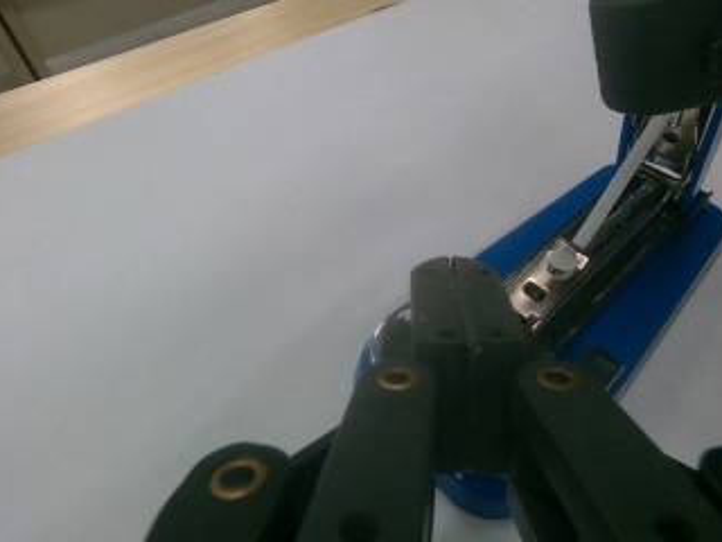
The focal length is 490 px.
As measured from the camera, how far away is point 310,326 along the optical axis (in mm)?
150

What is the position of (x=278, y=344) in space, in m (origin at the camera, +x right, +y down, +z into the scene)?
(-0.024, 0.022, 0.147)

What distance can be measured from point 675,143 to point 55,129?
0.28m

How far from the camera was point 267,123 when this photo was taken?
0.22 metres

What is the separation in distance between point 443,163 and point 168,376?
127 millimetres

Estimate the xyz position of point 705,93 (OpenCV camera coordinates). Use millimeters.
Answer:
(63, -32, 83)

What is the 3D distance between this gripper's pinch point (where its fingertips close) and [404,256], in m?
0.06

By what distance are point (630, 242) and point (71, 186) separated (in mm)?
200

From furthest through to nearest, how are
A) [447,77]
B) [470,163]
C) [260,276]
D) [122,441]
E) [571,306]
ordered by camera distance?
[447,77], [470,163], [260,276], [122,441], [571,306]

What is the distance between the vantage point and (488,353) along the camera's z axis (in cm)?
7.5

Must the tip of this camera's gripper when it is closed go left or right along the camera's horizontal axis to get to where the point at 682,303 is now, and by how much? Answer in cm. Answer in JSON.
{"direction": "right", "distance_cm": 7.9}

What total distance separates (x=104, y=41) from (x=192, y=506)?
56.64 inches

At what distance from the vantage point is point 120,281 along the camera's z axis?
16.5 centimetres

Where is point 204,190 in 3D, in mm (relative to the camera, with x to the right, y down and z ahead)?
(-59, -31, 193)

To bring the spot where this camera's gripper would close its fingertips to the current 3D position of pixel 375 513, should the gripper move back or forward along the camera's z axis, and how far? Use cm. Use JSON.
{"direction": "back", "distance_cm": 6.5}

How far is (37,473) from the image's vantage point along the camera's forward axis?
12.7 cm

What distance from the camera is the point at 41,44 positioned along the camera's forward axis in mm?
1145

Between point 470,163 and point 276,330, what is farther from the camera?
point 470,163

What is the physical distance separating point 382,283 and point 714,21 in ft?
0.35

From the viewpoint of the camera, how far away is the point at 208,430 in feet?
0.43

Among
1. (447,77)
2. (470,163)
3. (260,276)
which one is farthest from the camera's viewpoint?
(447,77)

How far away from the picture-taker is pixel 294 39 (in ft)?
1.05

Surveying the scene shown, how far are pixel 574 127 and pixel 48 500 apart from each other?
225 mm

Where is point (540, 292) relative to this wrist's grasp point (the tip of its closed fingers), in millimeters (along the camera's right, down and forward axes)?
(21, -3, -6)

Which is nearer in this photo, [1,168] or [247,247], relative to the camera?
[247,247]

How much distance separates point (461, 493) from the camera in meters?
0.11

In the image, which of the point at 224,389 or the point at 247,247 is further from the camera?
the point at 247,247
